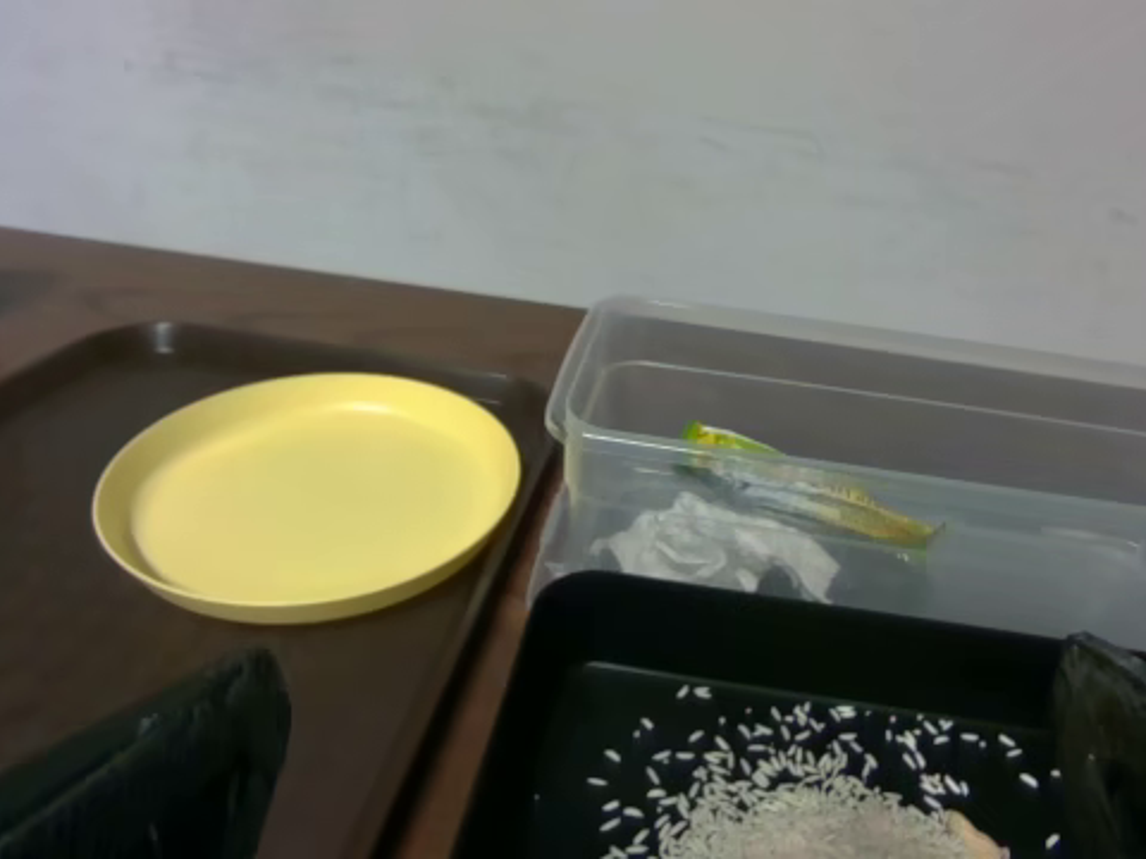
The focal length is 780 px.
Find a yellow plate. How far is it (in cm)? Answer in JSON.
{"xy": [311, 492], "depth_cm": 37.8}
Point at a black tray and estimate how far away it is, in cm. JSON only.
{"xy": [41, 640], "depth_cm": 29.1}
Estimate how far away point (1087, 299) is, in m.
0.565
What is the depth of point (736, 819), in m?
0.260
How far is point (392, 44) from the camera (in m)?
0.531
